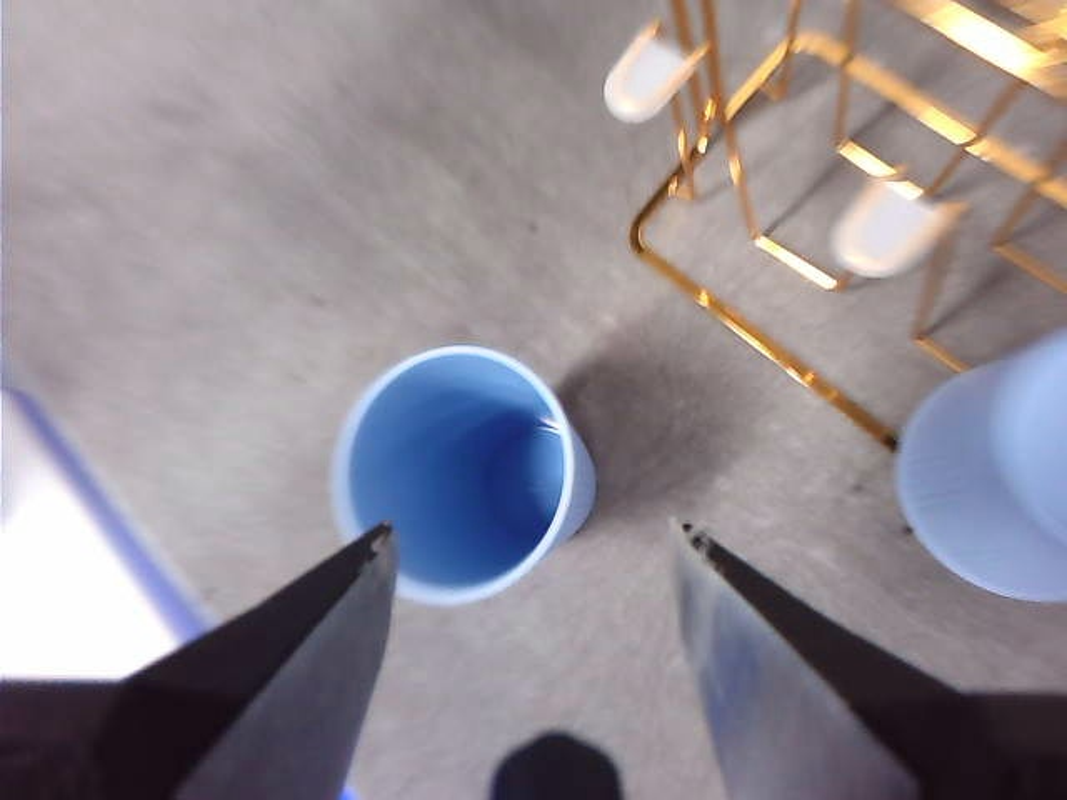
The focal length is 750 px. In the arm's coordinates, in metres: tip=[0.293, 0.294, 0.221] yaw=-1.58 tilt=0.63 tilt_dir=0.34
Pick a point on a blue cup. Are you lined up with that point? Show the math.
Blue cup: at (460, 450)
Going straight down, the gripper lands at: (654, 557)
Gap right in the image ~ -0.079 m
Gap up in the image ~ 0.043 m
Image right, in the arm's axes = (cos(yaw), sin(yaw)) = (cos(-1.58), sin(-1.58)) = (-0.009, -1.000)
Image up, in the arm's axes = (-sin(yaw), cos(yaw)) = (1.000, -0.009)
Move = gap right * image right + gap up * image up = -0.079 * (-0.009, -1.000) + 0.043 * (1.000, -0.009) = (0.044, 0.079) m
Target = tip + move = (0.293, 0.294) + (0.044, 0.079) = (0.337, 0.373) m
Distance to move = sqrt(0.044**2 + 0.079**2) = 0.090 m
Lined up (within 0.02 m)? 0.090 >= 0.02, so no
